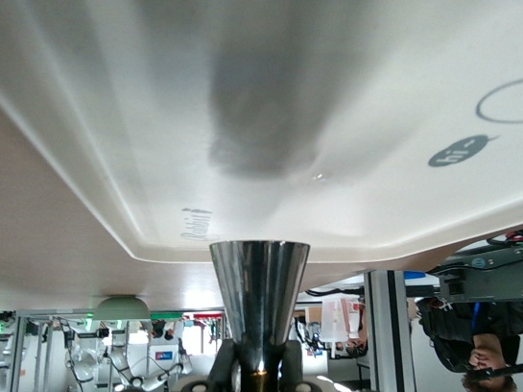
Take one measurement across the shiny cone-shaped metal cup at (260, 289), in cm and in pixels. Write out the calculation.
Physical size ~ 4.7 cm
Edge pixels: (260, 241), (260, 371)
Size in pixels = 371 - 241 = 130 px
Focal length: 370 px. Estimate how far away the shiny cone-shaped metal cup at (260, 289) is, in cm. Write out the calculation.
Depth = focal length * physical size / size in pixels = 370 * 4.7 / 130 = 13.4 cm
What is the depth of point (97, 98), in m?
0.099
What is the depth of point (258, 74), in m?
0.093
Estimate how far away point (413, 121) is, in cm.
12.0
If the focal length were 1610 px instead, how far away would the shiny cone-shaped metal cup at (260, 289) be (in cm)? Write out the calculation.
Depth = focal length * physical size / size in pixels = 1610 * 4.7 / 130 = 58.2 cm
